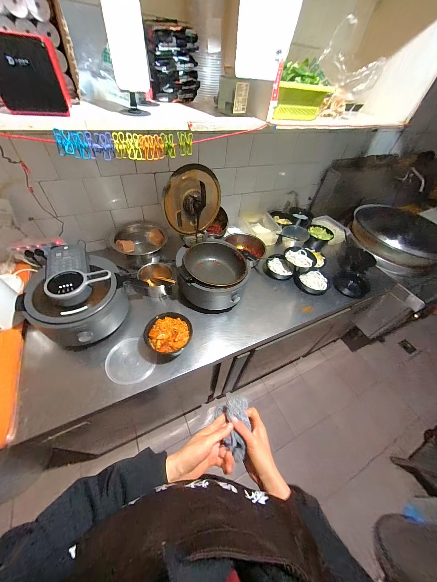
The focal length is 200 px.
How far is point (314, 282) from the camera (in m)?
1.069
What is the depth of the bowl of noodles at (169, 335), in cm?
78.4
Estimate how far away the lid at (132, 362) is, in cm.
75.3
